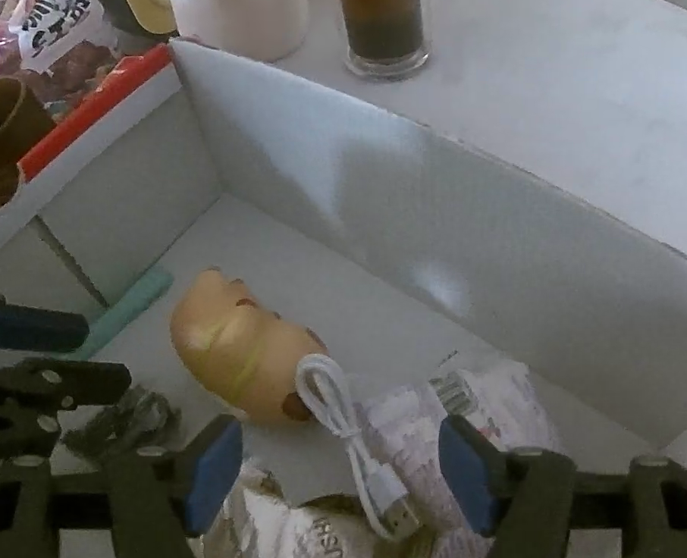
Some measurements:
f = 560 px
Prompt: Between the mint-green stick at (128, 313) and point (647, 396), which is at greater depth?
Response: The mint-green stick at (128, 313).

Prompt: depth of the open red-and-white cardboard box at (431, 233)
Roughly is fine.
Response: About 22 centimeters.

Prompt: Find the distance between point (114, 382) and the camera. Roughly is fine.
Response: About 21 centimeters.

